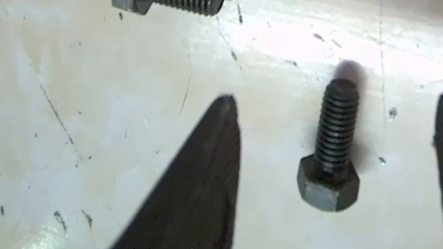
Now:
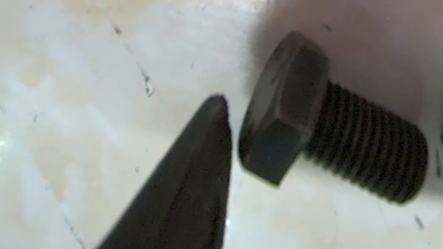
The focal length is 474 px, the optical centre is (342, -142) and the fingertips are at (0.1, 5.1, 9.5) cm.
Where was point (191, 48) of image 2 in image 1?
out of view
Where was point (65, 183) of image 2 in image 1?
[40, 59]
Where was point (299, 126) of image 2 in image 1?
out of view
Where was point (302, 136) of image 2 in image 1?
out of view
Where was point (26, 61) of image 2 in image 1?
out of view
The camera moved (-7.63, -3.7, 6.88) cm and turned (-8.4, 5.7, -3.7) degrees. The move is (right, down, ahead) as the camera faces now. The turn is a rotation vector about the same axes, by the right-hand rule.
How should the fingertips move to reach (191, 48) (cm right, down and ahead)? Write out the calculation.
Same point in image 1: out of view, so can't triangulate
Depth ~ 10.7 cm
Right of the camera ~ -3.4 cm
Down from the camera ~ 4.0 cm
From the fingertips = (right, down, depth) - fingertips = (-3.4, 4.0, 10.7) - (0.1, 5.1, 9.5) = (-3.5, -1.1, 1.2) cm
Between the fingers? maybe
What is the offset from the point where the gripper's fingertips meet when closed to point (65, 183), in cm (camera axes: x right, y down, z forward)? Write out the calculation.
Same point in image 1: (40, 59)
Lens distortion: small
Corrected for the turn = (40, 59) rotated by (8.4, -5.7, 3.7) degrees = (-25, -29)
Parallax in y = -29 - 183 = -212 px
Pixels from centre = -29 - (-142) = 113 px
Depth = (focal length * move down - pixels from centre * move ahead) / parallax = (474 * (-3.7) - 113 * 6.88) / (-212) = (-1753.8 - 777.44) / (-212) = -2531.24 / (-212) = 11.9 cm
Right of the camera ~ -7.0 cm
Down from the camera ~ 7.6 cm
From the fingertips = (right, down, depth) - fingertips = (-7.0, 7.6, 11.9) - (0.1, 5.1, 9.5) = (-7.1, 2.5, 2.4) cm
Between the fingers? no
